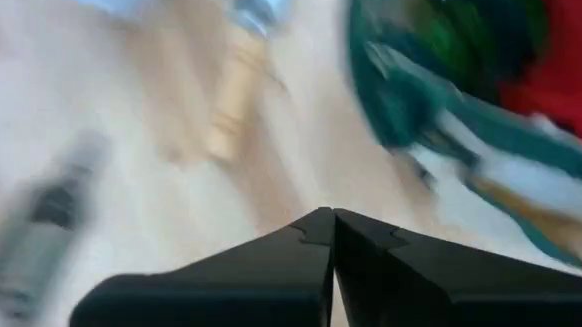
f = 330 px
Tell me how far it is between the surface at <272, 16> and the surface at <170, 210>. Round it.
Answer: 16 centimeters.
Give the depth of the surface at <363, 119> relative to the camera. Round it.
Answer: 24 centimeters.
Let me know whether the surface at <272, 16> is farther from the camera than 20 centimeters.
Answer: Yes.
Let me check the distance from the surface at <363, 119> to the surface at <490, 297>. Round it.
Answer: 21 centimeters.
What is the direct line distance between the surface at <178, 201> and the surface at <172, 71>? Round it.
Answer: 10 centimeters.
